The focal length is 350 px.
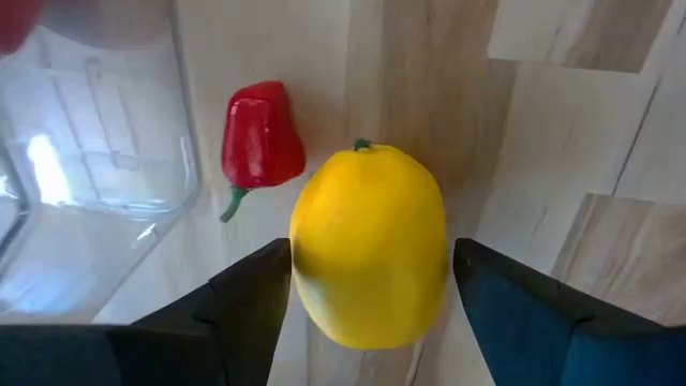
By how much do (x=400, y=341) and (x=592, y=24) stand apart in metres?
0.105

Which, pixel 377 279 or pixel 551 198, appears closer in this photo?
pixel 377 279

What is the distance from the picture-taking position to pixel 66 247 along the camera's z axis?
0.600ft

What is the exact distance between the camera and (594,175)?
11.3 centimetres

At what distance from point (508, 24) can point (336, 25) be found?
5.1 cm

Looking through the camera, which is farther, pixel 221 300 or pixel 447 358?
pixel 447 358

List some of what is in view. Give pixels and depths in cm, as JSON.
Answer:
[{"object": "lemon", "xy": [369, 247], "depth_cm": 9.3}, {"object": "small red fruit", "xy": [261, 136], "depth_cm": 11.0}]

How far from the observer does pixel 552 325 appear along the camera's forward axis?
2.52 inches

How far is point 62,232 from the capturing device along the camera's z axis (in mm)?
178

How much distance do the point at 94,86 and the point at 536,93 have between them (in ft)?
0.529

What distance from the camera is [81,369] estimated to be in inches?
1.41

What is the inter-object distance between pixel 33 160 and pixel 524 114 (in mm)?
209

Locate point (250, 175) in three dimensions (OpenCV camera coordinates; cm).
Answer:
(-3.1, -0.7, 11.3)

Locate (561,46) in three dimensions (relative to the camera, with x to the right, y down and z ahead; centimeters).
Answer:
(6.2, -4.3, 9.9)

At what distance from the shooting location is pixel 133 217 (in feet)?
0.536

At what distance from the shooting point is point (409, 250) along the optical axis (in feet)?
0.314

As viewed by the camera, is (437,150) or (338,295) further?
(437,150)

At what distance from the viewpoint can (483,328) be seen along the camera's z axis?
0.089 meters
